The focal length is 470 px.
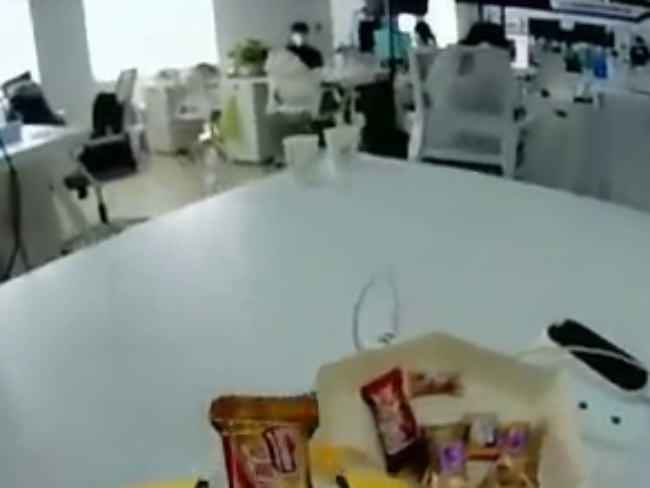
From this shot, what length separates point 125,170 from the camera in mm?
2155

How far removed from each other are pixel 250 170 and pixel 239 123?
1.487 feet

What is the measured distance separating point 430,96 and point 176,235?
1.694 meters

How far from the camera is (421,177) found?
3.034ft

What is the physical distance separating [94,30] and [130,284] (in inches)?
189.67

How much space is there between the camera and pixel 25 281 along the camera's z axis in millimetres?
566

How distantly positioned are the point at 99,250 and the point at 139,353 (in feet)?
0.964

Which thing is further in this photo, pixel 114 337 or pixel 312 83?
pixel 312 83

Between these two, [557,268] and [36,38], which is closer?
[557,268]

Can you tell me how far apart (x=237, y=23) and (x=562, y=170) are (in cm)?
467.2

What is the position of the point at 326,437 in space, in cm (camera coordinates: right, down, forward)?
(0.3, 14.0, 32.3)

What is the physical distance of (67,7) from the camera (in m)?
3.883

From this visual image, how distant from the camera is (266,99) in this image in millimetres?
3711

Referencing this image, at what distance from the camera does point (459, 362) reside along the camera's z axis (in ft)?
1.248

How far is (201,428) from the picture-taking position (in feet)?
1.116

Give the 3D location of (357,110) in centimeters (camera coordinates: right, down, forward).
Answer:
(29.3, -115.1, 396.5)

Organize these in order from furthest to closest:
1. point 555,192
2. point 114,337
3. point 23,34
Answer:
point 23,34 > point 555,192 > point 114,337

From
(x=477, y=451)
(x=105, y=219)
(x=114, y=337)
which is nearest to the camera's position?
(x=477, y=451)

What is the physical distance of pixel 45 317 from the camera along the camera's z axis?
48.5cm

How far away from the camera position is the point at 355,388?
1.207 ft

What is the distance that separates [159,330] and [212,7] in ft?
18.707

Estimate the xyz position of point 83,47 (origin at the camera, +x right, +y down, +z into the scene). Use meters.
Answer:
(-2.459, -2.083, 4.150)

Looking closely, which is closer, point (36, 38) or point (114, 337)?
point (114, 337)
